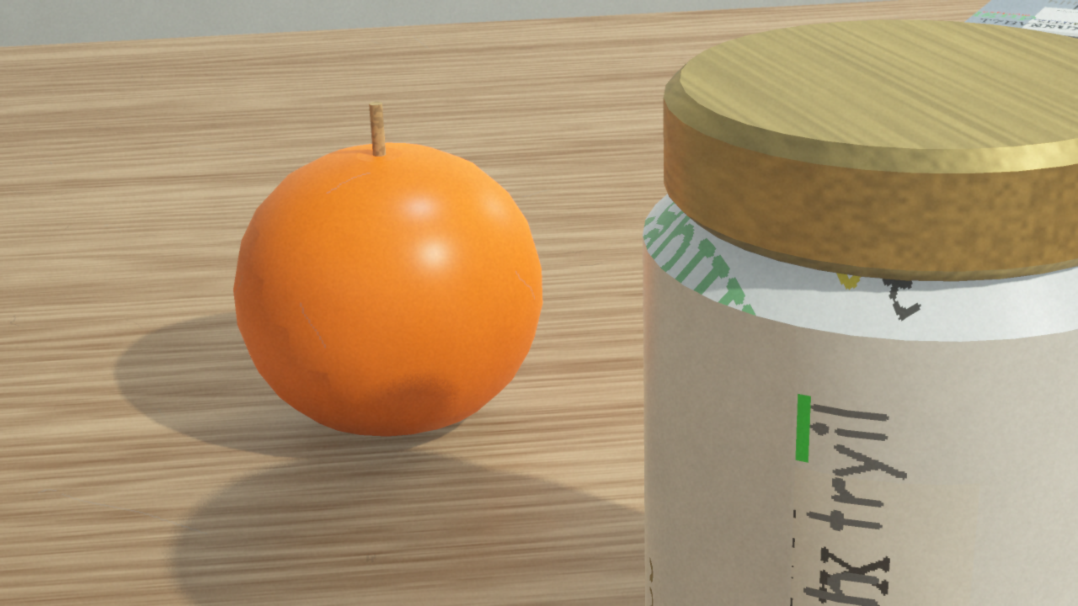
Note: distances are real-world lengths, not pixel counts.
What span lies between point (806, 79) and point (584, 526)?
0.117m

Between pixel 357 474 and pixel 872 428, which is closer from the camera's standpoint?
pixel 872 428

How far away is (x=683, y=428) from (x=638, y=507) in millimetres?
100

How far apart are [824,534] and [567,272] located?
21.6 centimetres

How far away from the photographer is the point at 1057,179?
0.553ft

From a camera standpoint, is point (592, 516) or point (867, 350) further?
point (592, 516)

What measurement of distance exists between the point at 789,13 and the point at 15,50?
11.87 inches

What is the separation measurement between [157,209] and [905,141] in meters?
0.314

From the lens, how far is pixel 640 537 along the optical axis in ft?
0.931

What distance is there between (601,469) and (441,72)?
29.2 centimetres

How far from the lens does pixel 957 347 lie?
6.77 inches

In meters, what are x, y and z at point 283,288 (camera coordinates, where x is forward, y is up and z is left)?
(0.294, 0.003, 0.047)

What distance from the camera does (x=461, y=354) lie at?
0.971 feet

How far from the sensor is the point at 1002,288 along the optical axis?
174 mm

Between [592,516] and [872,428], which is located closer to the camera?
[872,428]

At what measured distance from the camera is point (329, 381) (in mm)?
296

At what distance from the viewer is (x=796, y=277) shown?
179 millimetres

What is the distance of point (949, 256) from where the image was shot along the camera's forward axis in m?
0.171

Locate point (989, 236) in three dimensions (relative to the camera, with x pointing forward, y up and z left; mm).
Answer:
(170, 7, -48)

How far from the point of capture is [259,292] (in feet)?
0.979

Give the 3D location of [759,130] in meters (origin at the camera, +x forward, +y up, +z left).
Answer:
(0.177, 0.019, -0.024)
